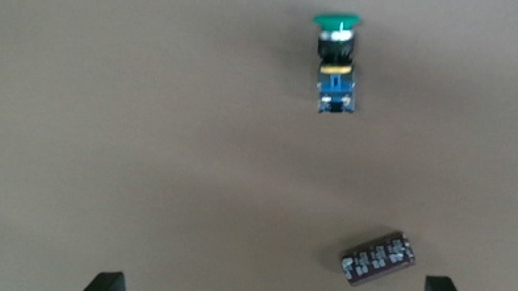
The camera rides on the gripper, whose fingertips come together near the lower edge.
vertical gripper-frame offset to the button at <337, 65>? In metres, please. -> Up: 0.061 m
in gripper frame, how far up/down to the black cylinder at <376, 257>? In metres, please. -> Down: 0.112 m
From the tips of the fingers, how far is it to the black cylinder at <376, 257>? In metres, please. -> Around 0.311 m
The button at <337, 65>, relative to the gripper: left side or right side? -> Right
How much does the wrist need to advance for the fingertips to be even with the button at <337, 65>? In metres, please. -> Around 0.255 m
